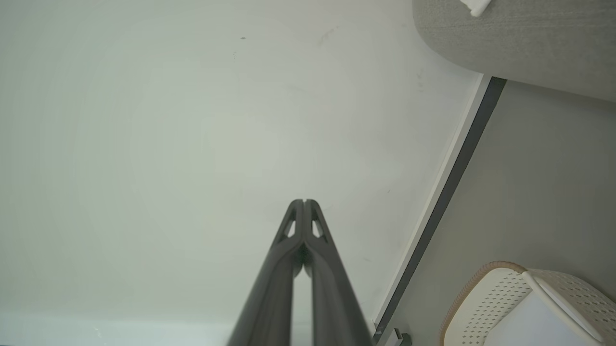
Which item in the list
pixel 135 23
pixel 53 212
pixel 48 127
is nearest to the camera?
pixel 135 23

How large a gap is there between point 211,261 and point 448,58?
784 millimetres

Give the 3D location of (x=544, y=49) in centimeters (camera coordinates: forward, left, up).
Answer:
(17.7, -19.3, 11.6)

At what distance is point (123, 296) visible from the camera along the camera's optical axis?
0.820 m

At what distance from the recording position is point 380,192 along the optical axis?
64.8 centimetres

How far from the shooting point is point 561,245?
0.403m

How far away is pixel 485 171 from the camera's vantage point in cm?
58.7

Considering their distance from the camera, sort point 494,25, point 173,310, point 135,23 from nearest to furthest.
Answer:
point 494,25 → point 135,23 → point 173,310

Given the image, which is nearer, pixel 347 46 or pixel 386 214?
pixel 347 46

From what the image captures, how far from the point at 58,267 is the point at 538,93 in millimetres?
1422

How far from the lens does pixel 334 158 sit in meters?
0.593

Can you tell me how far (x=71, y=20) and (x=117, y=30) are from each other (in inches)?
3.70

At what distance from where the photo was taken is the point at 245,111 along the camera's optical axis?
0.531 meters

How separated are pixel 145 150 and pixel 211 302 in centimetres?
58.6

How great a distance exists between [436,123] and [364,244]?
1.306 ft

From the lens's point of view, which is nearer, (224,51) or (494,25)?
(494,25)

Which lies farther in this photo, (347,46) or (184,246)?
(184,246)

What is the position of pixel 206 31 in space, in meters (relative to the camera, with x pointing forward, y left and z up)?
(0.452, 0.199, 0.317)

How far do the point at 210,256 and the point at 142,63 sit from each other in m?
0.548

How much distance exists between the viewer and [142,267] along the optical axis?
75.8 cm

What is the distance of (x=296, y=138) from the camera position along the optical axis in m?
0.565

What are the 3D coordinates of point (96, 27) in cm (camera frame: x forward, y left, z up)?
(43.7, 42.1, 32.8)

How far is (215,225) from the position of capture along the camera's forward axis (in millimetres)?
686
